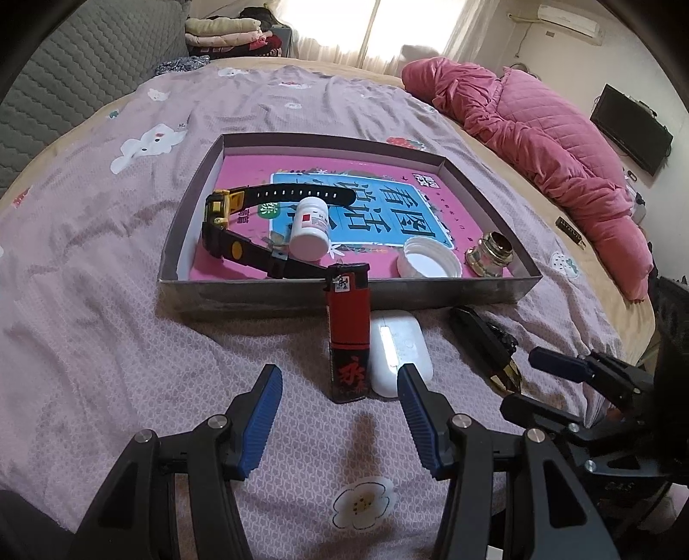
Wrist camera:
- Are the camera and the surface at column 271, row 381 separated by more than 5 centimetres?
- Yes.
